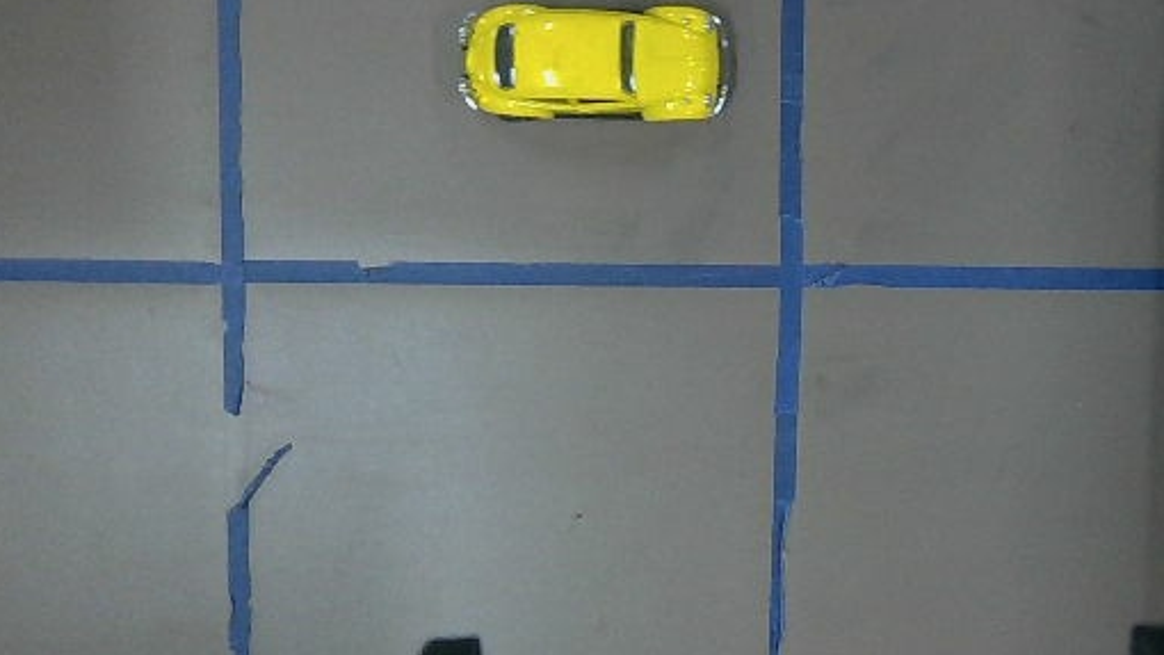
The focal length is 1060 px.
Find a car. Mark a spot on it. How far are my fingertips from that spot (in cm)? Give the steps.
Where the fingertips would meet: pixel (799, 654), depth ~ 16.0 cm
Car: pixel (537, 65), depth ~ 43.2 cm
Ahead = object depth - fingertip depth = 43.2 - 16.0 = 27.2 cm
Right of the fingertips ~ -8.7 cm
Down from the fingertips ~ -14.2 cm
Straight-line distance = sqrt(ahead**2 + right**2 + down**2) = sqrt(27.2**2 + (-8.7)**2 + (-14.2)**2) = 31.9 cm
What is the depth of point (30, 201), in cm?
46.3
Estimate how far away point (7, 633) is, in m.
0.479
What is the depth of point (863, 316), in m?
0.475
